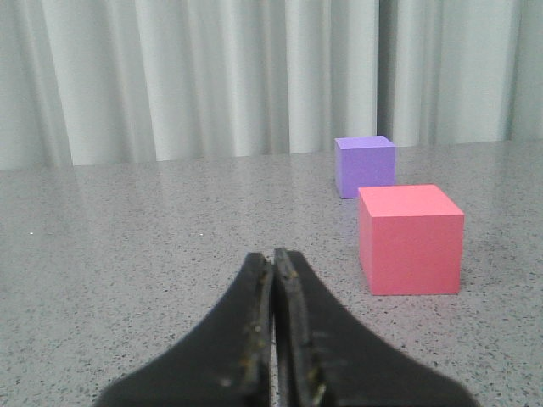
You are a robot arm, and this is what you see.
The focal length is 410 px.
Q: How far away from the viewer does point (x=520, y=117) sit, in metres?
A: That's 0.730 m.
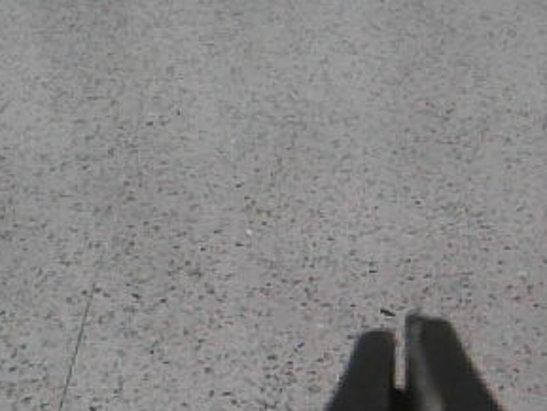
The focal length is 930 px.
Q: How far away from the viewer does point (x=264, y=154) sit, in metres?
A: That's 0.478 m.
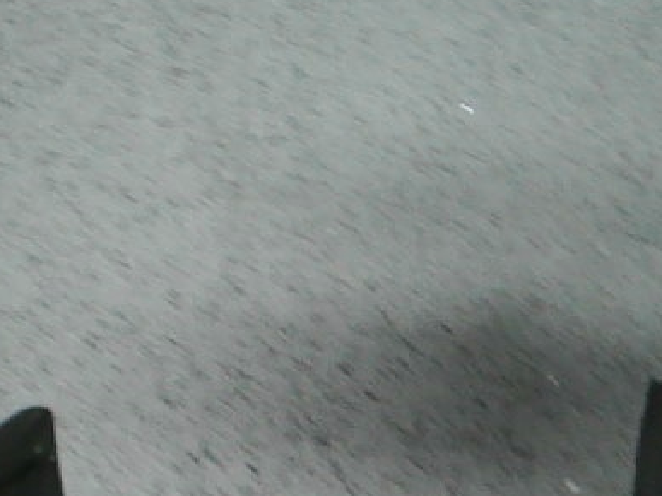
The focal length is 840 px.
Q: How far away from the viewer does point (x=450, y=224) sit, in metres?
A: That's 0.336 m.
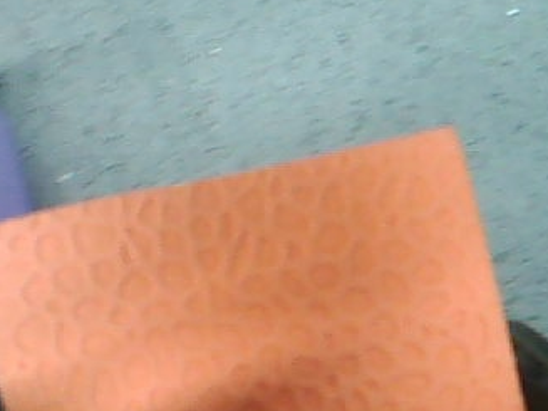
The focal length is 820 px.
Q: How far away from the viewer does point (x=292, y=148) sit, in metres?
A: That's 0.299 m.
